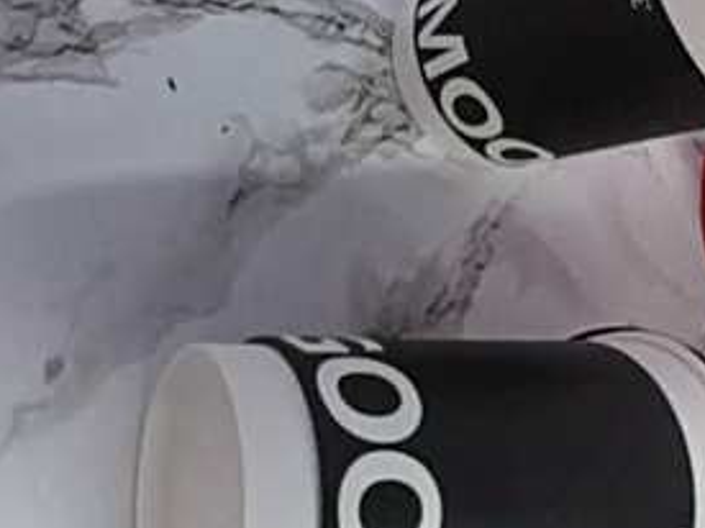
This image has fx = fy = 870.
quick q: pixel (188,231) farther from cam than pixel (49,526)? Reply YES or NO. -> YES.
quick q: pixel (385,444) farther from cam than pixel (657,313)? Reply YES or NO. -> NO.
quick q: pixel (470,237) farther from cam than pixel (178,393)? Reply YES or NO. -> YES.
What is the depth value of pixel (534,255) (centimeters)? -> 27.4 centimetres.
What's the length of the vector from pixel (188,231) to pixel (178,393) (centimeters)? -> 5.4 centimetres.
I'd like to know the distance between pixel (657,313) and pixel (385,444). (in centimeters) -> 20.8 centimetres.
